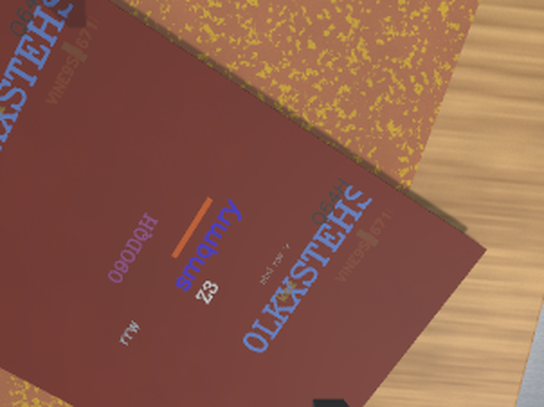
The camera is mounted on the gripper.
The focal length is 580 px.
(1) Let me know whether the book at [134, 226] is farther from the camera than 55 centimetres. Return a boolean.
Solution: false
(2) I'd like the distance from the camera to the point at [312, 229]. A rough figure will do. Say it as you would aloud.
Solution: twenty-three centimetres
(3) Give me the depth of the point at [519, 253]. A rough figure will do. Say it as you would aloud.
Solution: twenty-five centimetres
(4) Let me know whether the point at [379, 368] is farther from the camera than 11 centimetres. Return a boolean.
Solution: true
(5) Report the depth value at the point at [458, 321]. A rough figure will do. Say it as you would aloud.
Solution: twenty-six centimetres
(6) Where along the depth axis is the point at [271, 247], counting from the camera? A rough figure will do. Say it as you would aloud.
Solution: twenty-four centimetres
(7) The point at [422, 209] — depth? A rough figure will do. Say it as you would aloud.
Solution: twenty-three centimetres
